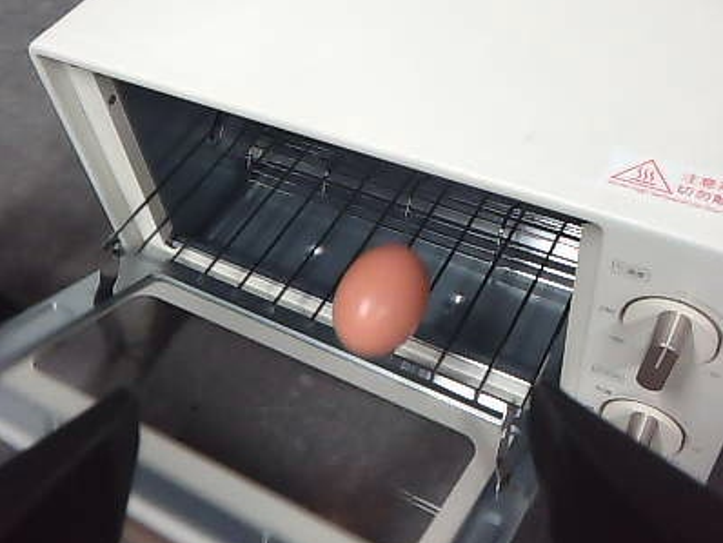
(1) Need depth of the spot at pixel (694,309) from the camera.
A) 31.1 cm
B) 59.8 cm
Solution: A) 31.1 cm
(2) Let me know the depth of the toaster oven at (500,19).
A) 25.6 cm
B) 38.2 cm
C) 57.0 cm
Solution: B) 38.2 cm
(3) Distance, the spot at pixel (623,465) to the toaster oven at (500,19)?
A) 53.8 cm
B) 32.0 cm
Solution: B) 32.0 cm
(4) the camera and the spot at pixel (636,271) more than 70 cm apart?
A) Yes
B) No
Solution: B) No
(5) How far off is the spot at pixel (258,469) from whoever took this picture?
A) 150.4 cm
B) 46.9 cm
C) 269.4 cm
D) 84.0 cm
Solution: B) 46.9 cm
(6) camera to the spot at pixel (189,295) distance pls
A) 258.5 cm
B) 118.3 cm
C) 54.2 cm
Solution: C) 54.2 cm
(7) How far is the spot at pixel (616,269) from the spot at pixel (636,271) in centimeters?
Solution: 0.8 cm
